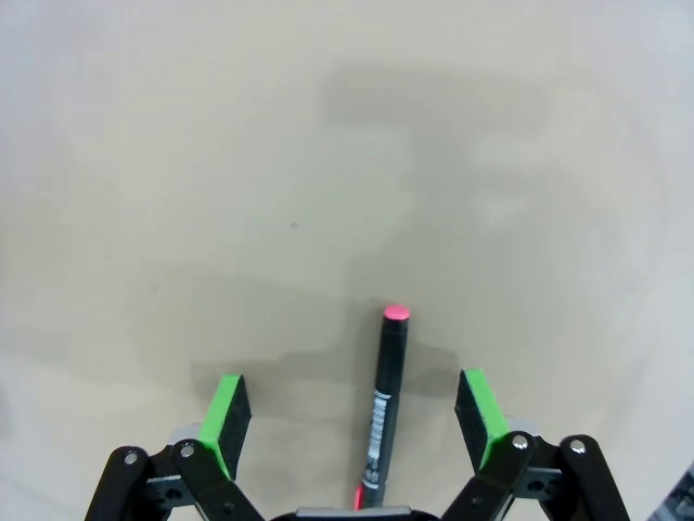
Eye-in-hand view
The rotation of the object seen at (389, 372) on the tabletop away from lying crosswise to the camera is 85°.
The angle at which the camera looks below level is 74°.
